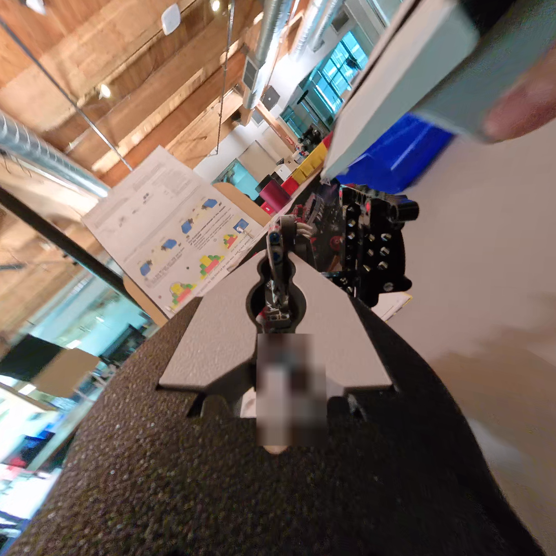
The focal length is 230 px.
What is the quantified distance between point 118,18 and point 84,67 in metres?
0.669

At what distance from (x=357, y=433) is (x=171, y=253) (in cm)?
55.0

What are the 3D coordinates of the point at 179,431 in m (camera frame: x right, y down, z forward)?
(-0.022, 0.034, 0.051)

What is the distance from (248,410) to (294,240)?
263mm

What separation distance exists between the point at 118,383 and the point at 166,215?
0.566 meters

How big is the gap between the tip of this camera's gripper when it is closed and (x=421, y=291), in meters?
0.179

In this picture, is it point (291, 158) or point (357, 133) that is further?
point (291, 158)

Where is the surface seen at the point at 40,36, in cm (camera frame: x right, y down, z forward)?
(-230.6, -235.1, 226.9)

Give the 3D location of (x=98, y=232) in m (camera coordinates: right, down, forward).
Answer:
(-0.440, -0.111, 0.573)

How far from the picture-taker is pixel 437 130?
443 mm

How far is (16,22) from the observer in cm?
206.4

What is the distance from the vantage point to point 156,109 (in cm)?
384.3

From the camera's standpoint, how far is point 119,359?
2094 millimetres

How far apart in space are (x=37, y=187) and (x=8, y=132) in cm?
119.9

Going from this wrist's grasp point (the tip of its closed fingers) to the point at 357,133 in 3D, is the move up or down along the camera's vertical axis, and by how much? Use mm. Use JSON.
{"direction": "up", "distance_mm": 45}

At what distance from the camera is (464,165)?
0.354m

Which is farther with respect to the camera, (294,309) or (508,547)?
(294,309)

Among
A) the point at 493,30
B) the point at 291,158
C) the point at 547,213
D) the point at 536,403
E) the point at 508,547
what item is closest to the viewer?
the point at 508,547

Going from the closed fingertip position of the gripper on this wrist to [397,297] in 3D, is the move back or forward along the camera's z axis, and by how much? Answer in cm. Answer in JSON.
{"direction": "forward", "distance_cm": 11.1}

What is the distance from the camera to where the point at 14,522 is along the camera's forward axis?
3.346 metres

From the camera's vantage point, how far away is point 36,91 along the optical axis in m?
2.424

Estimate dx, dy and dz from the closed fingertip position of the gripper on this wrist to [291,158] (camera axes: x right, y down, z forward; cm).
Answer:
(13.5, -115.4, 213.5)

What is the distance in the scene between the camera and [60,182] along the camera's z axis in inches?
121.73

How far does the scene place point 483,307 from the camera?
0.186 metres

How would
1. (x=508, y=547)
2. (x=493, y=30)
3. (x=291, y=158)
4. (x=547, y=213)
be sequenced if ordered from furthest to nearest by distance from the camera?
(x=291, y=158) > (x=547, y=213) > (x=493, y=30) > (x=508, y=547)

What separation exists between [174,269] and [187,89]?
5.858 meters

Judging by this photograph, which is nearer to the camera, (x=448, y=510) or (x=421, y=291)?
(x=448, y=510)
